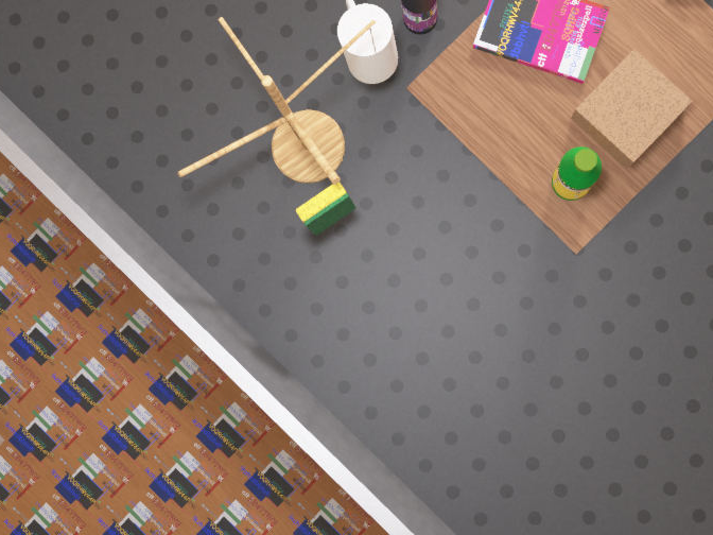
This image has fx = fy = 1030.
(1) what depth is the box near (630,108) at
Options: 1.50 m | 3.08 m
Solution: 1.50 m
(2) Is the camera more than 3 m away from the sponge near (326,208)?
Options: Yes | No
Solution: No
(3) How far away from the viewer does the book near (543,34) sit?
Options: 2.91 m | 5.41 m | 1.56 m | 10.05 m
Solution: 1.56 m
(4) What's the z-distance of the mug near (364,48) from the camera?
Options: 3.02 m | 14.23 m | 6.56 m | 1.39 m
Solution: 1.39 m
(5) Where along the depth axis is the point at (622,212), counting from the camera?
Options: 0.74 m | 1.07 m | 1.55 m
Solution: 1.55 m
(6) I'd like to know the distance between the box near (630,108) and the point at (622,212).
Options: 0.07 m | 0.11 m | 0.23 m | 0.16 m
Solution: 0.16 m
(7) How far does the camera sit from the point at (540,39)?
Options: 3.42 m | 0.72 m | 1.56 m | 7.48 m
Solution: 1.56 m
(8) What depth would a depth sensor at the camera report for the point at (668,81)?
Options: 0.43 m | 1.50 m | 0.23 m | 0.81 m
Solution: 1.50 m
